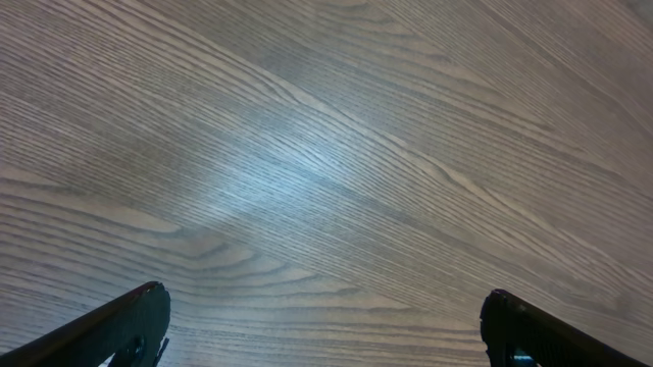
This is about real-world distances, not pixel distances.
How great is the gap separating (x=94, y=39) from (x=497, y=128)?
42.8cm

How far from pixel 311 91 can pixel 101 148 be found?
0.188 m

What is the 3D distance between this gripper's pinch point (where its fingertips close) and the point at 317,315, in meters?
0.250

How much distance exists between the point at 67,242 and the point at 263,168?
0.537 ft

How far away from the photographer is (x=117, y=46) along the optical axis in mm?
268

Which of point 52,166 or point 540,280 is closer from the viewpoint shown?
point 52,166

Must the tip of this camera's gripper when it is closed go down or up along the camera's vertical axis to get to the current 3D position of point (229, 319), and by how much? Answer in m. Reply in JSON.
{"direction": "down", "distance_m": 0.088}

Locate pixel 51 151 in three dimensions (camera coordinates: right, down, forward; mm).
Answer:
(-212, -25, 252)

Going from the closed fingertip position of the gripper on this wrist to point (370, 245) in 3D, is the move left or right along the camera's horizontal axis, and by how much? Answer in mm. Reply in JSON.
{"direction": "right", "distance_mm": 46}

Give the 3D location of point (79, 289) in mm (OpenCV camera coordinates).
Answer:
(-195, 82, 258)

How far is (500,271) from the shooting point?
1.347 feet

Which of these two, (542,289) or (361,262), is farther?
(542,289)

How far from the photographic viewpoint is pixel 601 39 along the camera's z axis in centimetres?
48.4

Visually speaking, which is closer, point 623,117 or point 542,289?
point 542,289

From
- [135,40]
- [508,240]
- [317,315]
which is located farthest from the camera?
[508,240]

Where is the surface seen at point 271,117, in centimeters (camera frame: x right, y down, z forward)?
(-5.2, -6.3, 31.2)

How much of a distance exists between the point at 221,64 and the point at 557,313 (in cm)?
51.8

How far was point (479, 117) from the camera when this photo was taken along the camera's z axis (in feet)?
1.314

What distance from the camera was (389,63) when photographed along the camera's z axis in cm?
35.7

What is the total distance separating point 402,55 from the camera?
1.191 ft

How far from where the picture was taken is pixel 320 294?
32.8 centimetres

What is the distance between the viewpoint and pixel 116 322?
0.072 meters

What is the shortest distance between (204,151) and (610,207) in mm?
568

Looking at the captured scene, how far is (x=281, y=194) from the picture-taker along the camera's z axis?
31.4 centimetres

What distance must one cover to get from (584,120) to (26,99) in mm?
635

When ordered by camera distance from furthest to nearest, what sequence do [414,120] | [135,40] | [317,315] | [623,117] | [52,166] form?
[623,117] → [414,120] → [317,315] → [135,40] → [52,166]

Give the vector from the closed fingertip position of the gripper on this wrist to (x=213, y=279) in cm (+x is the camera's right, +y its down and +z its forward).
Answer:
(-10.0, 5.1, 19.8)
